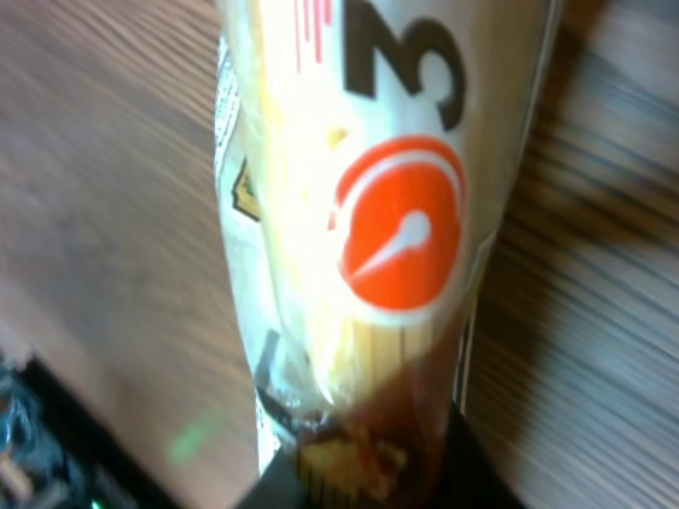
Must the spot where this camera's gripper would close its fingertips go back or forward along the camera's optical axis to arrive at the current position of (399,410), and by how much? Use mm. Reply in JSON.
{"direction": "back", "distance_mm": 32}

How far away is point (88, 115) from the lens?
0.201 m

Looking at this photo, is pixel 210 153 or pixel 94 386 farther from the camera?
pixel 94 386

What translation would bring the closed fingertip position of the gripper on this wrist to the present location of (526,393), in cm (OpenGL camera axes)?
(4.4, -0.5, -3.0)

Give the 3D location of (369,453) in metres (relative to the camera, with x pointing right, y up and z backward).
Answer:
(0.004, -0.027, -0.063)

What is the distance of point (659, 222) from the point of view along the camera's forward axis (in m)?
0.089

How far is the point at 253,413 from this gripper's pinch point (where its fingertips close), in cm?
14.1

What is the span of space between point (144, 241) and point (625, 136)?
194 mm

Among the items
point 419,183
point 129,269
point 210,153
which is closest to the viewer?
point 419,183

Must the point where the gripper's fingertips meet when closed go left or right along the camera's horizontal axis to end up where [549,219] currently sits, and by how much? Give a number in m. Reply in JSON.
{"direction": "right", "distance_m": 0.041}

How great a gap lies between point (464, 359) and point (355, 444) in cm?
7.8

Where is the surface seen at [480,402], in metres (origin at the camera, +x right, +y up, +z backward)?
(0.043, -0.045, -0.136)

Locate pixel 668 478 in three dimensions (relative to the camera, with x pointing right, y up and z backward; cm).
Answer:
(8.4, -5.7, -10.9)

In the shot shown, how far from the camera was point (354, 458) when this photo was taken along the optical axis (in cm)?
6.3

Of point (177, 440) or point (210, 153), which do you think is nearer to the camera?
point (210, 153)

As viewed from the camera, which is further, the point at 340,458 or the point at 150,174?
the point at 150,174

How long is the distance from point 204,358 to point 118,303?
0.070 meters

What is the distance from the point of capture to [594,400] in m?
0.113

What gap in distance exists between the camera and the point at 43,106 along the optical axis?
22.1 cm

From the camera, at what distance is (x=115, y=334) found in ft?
0.922

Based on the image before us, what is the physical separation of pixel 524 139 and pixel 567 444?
0.086m

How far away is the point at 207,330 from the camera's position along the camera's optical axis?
0.214 m

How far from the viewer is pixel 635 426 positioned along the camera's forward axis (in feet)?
0.357

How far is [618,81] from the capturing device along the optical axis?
0.276 feet

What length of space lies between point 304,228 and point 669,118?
0.241 ft

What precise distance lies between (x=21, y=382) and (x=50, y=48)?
30.0 cm

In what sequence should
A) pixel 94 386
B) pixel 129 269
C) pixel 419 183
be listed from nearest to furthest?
pixel 419 183
pixel 129 269
pixel 94 386
